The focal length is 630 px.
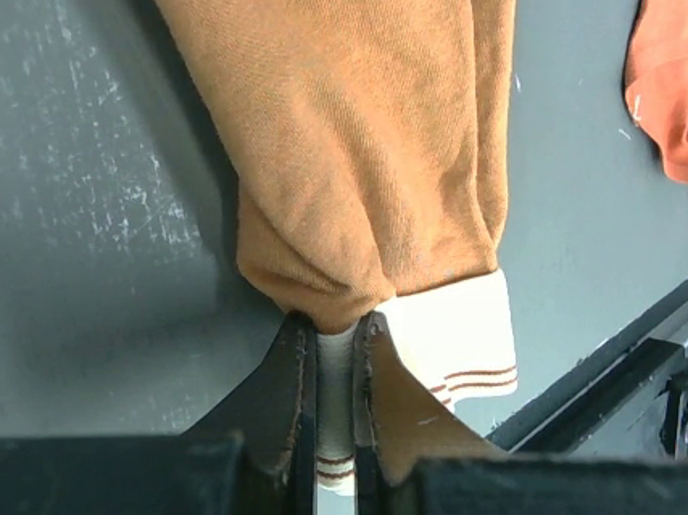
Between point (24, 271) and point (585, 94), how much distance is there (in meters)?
0.193

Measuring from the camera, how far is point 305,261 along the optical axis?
0.131 m

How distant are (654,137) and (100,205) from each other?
228mm

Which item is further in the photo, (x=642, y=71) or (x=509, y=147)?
(x=642, y=71)

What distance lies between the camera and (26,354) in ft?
0.378

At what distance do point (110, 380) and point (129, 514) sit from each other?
0.339 feet

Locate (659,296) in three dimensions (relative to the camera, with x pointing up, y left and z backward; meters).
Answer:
(-0.019, -0.156, -0.312)

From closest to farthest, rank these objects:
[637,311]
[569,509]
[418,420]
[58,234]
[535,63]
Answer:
1. [569,509]
2. [418,420]
3. [58,234]
4. [535,63]
5. [637,311]

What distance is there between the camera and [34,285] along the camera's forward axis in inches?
4.46

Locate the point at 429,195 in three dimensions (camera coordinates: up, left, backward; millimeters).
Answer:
(15, -20, -150)

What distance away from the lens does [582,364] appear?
288 millimetres

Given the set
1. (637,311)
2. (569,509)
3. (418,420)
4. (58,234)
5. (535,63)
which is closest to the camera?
(569,509)

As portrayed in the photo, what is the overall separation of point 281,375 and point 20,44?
0.070 m

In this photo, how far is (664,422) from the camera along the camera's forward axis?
344 millimetres

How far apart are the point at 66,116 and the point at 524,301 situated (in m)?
0.168

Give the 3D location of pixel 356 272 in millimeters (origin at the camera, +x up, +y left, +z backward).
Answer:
(-3, -3, -132)

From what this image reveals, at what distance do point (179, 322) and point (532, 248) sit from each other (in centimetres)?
13.6

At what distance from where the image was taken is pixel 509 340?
173mm

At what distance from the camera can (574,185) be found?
0.233 m

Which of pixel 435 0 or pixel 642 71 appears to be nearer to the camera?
pixel 435 0

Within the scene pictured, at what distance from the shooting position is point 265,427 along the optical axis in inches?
3.17

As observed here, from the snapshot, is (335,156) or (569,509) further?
(335,156)

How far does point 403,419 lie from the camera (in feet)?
0.276
